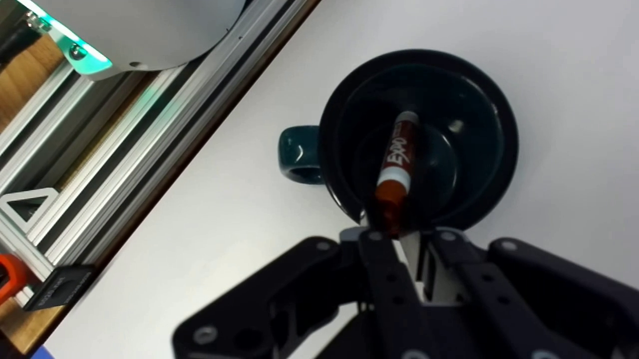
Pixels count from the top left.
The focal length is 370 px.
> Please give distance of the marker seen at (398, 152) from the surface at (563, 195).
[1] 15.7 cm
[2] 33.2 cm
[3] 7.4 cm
1
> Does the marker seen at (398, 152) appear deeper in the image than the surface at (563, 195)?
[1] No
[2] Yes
1
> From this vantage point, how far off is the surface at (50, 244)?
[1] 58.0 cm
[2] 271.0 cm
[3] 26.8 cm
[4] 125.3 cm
3
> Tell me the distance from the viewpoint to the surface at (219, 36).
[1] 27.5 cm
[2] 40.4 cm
1
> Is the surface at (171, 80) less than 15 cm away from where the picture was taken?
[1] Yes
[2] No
2
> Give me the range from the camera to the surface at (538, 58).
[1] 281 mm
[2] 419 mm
1
